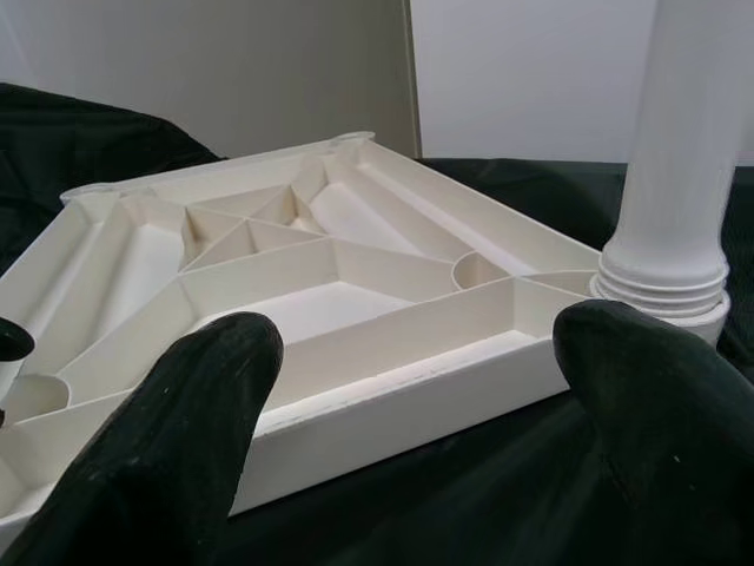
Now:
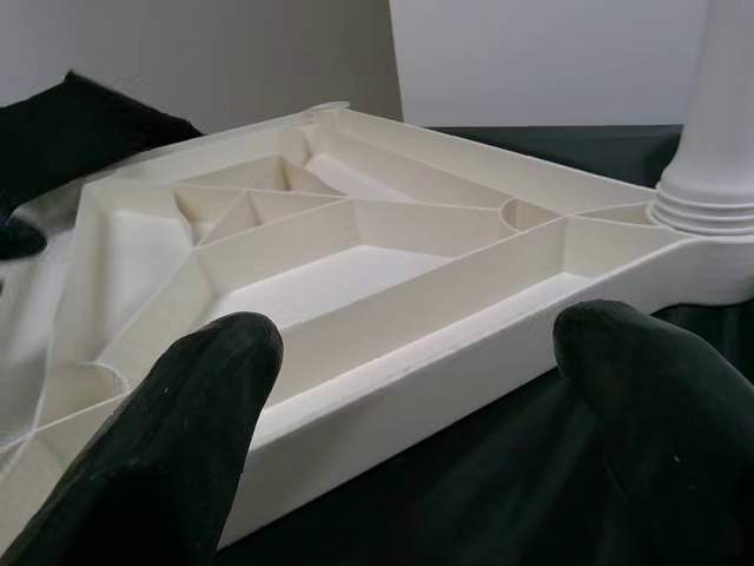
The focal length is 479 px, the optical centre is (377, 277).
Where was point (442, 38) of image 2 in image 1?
[438, 75]
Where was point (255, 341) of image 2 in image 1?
on the gripper
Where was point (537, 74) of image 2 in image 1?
[528, 112]
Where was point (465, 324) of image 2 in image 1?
[434, 363]
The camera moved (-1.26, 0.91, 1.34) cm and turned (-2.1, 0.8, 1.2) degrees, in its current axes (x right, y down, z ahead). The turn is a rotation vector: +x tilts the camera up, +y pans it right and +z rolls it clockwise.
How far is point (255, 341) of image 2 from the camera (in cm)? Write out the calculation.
Same point in image 1: it moves with the camera, so can't triangulate
Estimated depth ≈ 8.6 cm
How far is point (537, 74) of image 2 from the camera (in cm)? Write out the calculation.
Same point in image 1: (528, 112)
Lens distortion: small
Corrected for the turn = (528, 112) rotated by (2.1, -0.8, -1.2) degrees = (519, 90)
Disparity in x = 519 − 537 = -18 px
Pixels from centre = 519 − 377 = 142 px
Depth = (focal length × move right − pixels from centre × move ahead) ÷ disparity = (479 × (-1.26) − 142 × 1.34) ÷ (-18) = (-603.54 − 190.28) ÷ (-18) = -793.82 ÷ (-18) = 44.1 cm
